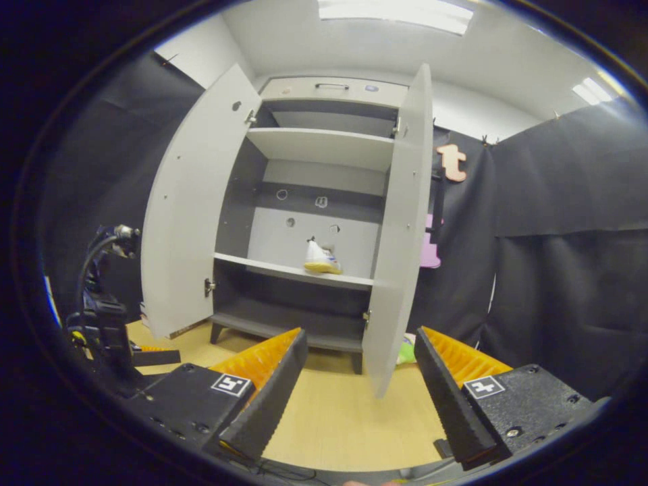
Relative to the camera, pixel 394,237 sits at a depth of 39.1 centimetres.
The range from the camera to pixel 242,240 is 76.9 centimetres.
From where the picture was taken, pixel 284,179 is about 83.5 centimetres away.
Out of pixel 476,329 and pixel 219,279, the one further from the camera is pixel 476,329.
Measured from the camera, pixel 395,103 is 54.6 centimetres away.
